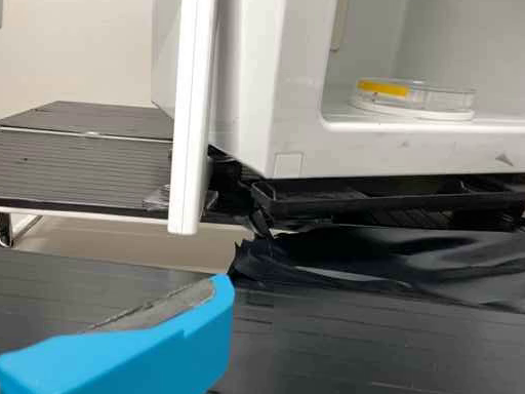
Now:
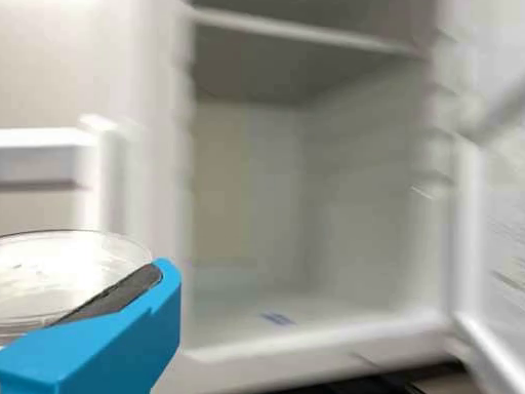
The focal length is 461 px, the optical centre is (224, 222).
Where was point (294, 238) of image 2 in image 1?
[391, 30]
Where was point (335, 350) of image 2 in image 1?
[477, 139]
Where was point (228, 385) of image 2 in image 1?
[354, 160]
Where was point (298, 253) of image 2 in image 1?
[391, 50]
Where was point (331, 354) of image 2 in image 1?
[472, 143]
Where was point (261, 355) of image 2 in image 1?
[399, 132]
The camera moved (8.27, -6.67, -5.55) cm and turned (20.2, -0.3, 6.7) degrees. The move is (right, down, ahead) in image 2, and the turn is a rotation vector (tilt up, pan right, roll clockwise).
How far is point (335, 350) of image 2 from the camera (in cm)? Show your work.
Match in image 1: (477, 139)
Lens distortion: small
With the camera's turn undone = (477, 139) rotated by (-20.2, 0.3, -6.7) degrees = (475, 274)
Disparity in x = 475 − 335 = 140 px
Pixels from centre = 475 − 224 = 251 px
Depth = (focal length × move right − pixels from centre × move ahead) ÷ disparity = (461 × 8.27 − 251 × (-5.55)) ÷ 140 = (3812.47 − (-1393.05)) ÷ 140 = 5205.52 ÷ 140 = 37.2 cm
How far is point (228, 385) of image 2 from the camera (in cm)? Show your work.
Match in image 1: (354, 160)
Lens distortion: small
With the camera's turn undone = (354, 160) rotated by (-20.2, 0.3, -6.7) degrees = (359, 309)
Disparity in x = 359 − 228 = 131 px
Pixels from centre = 359 − 224 = 135 px
Depth = (focal length × move right − pixels from centre × move ahead) ÷ disparity = (461 × 8.27 − 135 × (-5.55)) ÷ 131 = (3812.47 − (-749.25)) ÷ 131 = 4561.72 ÷ 131 = 34.8 cm
